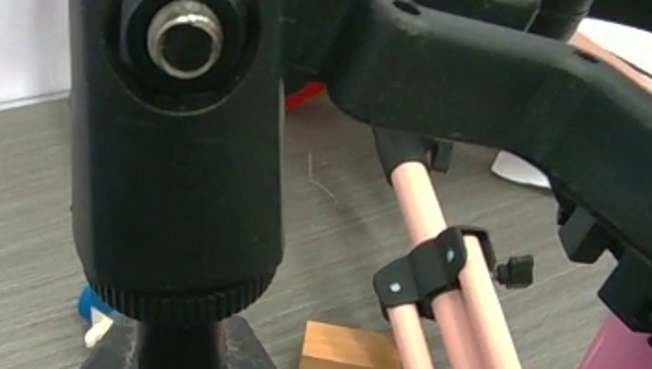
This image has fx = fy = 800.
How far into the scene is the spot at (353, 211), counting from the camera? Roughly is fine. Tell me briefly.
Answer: About 54 cm from the camera.
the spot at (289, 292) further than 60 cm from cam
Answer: no
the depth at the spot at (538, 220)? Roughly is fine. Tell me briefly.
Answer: Estimated at 56 cm.
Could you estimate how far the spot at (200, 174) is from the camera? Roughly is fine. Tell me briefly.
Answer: The spot at (200, 174) sits about 8 cm away.
